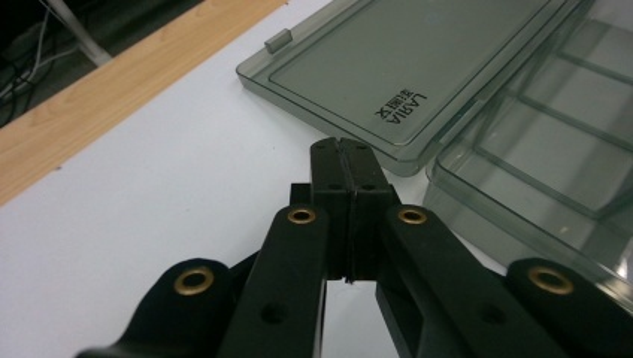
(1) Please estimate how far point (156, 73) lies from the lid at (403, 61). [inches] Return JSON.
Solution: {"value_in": 7.7}
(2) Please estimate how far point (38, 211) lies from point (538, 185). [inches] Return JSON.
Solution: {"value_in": 10.5}
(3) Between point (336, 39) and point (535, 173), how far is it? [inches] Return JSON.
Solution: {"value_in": 6.0}
